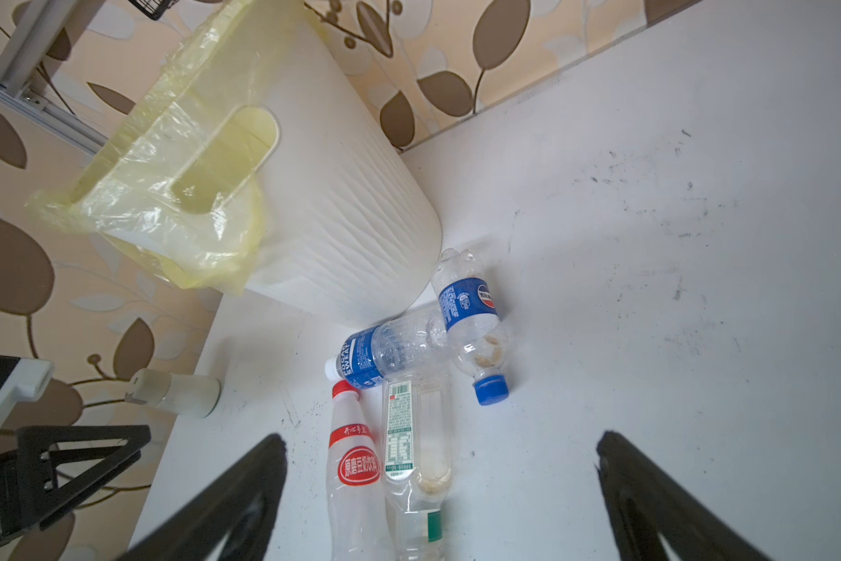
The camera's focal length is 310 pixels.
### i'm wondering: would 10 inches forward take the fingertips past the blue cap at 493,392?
Yes

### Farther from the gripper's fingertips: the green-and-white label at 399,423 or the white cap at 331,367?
white cap

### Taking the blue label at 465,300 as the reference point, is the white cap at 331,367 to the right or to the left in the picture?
left

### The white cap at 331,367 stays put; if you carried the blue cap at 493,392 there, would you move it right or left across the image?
left

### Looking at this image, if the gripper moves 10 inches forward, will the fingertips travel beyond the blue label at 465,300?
Yes

